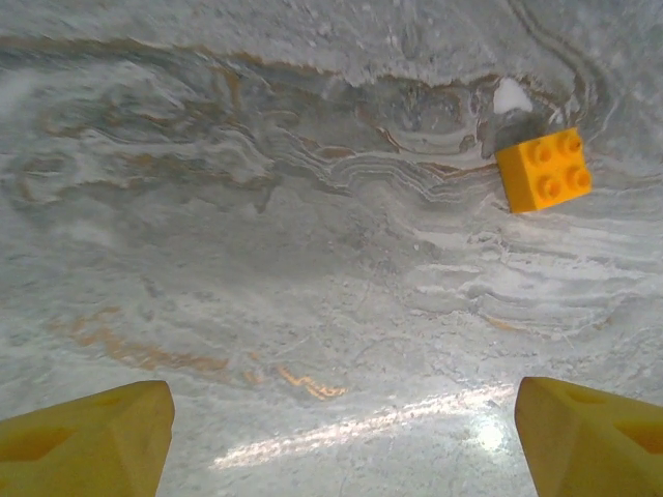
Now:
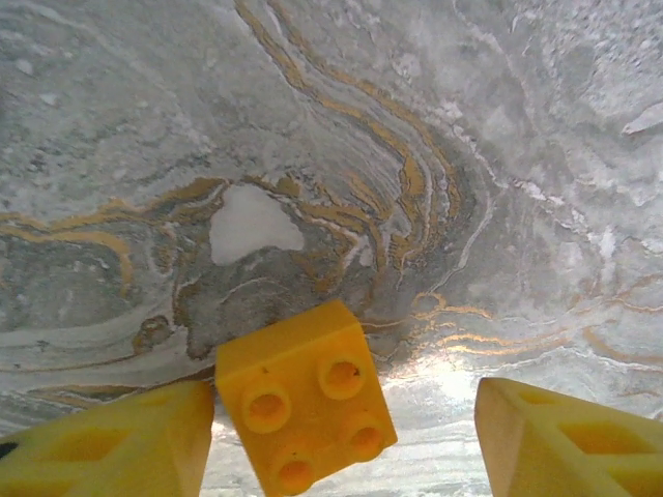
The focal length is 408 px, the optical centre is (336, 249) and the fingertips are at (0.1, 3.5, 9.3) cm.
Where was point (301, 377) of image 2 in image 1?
[557, 144]
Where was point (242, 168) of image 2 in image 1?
[508, 70]
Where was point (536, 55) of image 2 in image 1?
[635, 28]
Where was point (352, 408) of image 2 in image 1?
[578, 161]
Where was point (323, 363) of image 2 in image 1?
[566, 139]
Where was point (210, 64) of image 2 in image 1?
[496, 25]
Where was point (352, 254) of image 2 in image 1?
[553, 116]
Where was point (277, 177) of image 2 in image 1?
[521, 76]
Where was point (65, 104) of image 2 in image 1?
[443, 37]
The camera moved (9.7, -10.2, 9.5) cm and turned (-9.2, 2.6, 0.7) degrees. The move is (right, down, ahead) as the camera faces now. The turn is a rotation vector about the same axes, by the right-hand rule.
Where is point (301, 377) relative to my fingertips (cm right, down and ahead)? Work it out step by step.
Match in image 1: (557, 144)
Lens distortion: small
Corrected for the turn = (557, 144) rotated by (9.2, -2.6, -0.7) degrees = (543, 71)
Parallax in y = 71 - 377 = -306 px
Pixels from centre = 71 - 249 = -178 px
Depth = (focal length * move down - pixels from centre * move ahead) / parallax = (408 * (-10.2) - (-178) * 9.5) / (-306) = (-4161.6 - (-1691)) / (-306) = -2470.6 / (-306) = 8.1 cm
Right of the camera = (x - centre x) * depth / focal length = (301 - 336) * 8.1 / 408 = -0.7 cm
Down from the camera = (y - centre y) * depth / focal length = (377 - 249) * 8.1 / 408 = 2.5 cm
From the fingertips = (right, down, depth) - fingertips = (-0.7, 2.5, 8.1) - (0.1, 3.5, 9.3) = (-0.8, -1.0, -1.2) cm
If I closed now, would that point be between the fingertips? maybe
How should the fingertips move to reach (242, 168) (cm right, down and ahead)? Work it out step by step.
Match in image 1: (508, 70)
Lens distortion: small
Corrected for the turn = (508, 70) rotated by (9.2, -2.6, -0.7) degrees = (498, -13)
Parallax in x = 498 - 242 = 256 px
Pixels from centre = 498 - 336 = 162 px
Depth = (focal length * move right - pixels from centre * move ahead) / parallax = (408 * 9.7 - 162 * 9.5) / 256 = (3957.6 - 1539) / 256 = 2418.6 / 256 = 9.4 cm
Right of the camera = (x - centre x) * depth / focal length = (242 - 336) * 9.4 / 408 = -2.2 cm
Down from the camera = (y - centre y) * depth / focal length = (168 - 249) * 9.4 / 408 = -1.9 cm
From the fingertips = (right, down, depth) - fingertips = (-2.2, -1.9, 9.4) - (0.1, 3.5, 9.3) = (-2.3, -5.4, 0.1) cm
If I closed now, would that point be between the fingertips? no
